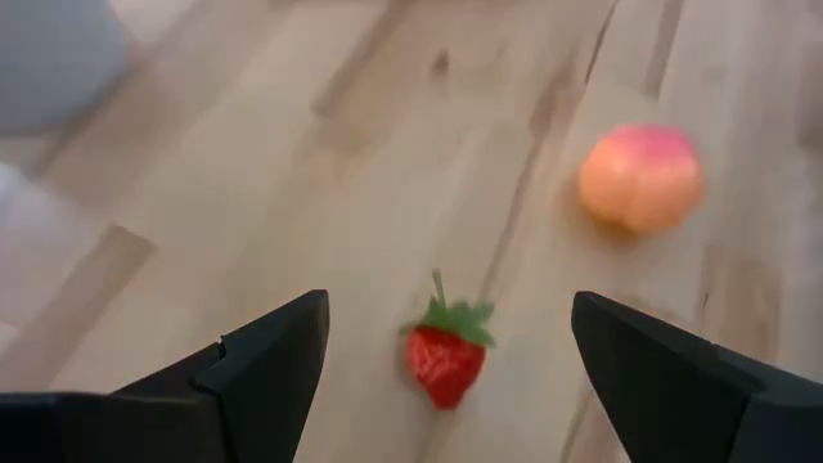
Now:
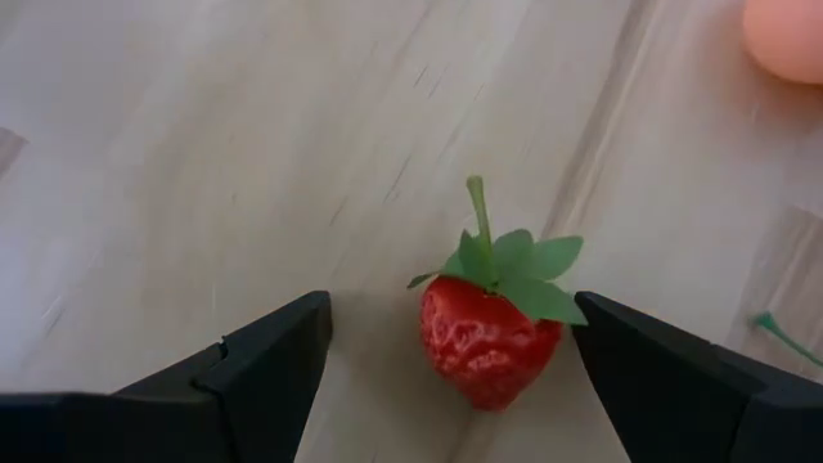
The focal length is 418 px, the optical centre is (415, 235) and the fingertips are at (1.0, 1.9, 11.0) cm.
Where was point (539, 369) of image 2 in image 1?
[475, 374]
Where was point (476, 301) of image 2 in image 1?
[438, 337]
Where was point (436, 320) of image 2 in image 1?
[416, 348]
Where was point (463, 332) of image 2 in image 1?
[431, 352]
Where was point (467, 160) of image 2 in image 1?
[431, 261]
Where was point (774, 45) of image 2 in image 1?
[593, 199]
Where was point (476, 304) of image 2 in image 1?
[438, 338]
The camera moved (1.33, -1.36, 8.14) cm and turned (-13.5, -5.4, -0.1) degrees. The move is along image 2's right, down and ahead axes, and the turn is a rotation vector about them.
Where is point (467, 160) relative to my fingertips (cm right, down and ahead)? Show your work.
Match in image 1: (431, 261)
Lens distortion: small
With the camera's turn undone = (431, 261) rotated by (13.5, 5.4, 0.1) degrees = (471, 162)
Parallax in x = 471 − 467 = 4 px, too small to triangulate
Depth ≈ 13.8 cm
Right of the camera = (x − centre x) × depth / focal length = (467 − 415) × 13.8 / 418 = 1.7 cm
Down from the camera = (y − centre y) × depth / focal length = (160 − 235) × 13.8 / 418 = -2.5 cm
Offset = (right, down, depth) − fingertips = (1.7, -2.5, 13.8) − (1.0, 1.9, 11.0) = (0.7, -4.4, 2.8) cm
If I closed now, would that point be between the fingertips? no
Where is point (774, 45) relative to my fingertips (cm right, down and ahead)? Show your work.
Match in image 1: (593, 199)
Lens distortion: small
With the camera's turn undone = (593, 199) rotated by (13.5, 5.4, 0.1) degrees = (653, 92)
Parallax in x = 653 − 774 = -121 px
Pixels from centre = 653 − 415 = 238 px
Depth = (focal length × move right − pixels from centre × move ahead) / parallax = (418 × 1.33 − 238 × 8.14) / (-121) = (555.94 − 1937.32) / (-121) = -1381.38 / (-121) = 11.4 cm
Right of the camera = (x − centre x) × depth / focal length = (774 − 415) × 11.4 / 418 = 9.8 cm
Down from the camera = (y − centre y) × depth / focal length = (45 − 235) × 11.4 / 418 = -5.2 cm
Offset = (right, down, depth) − fingertips = (9.8, -5.2, 11.4) − (1.0, 1.9, 11.0) = (8.8, -7.1, 0.4) cm
If I closed now, would that point be between the fingertips? no
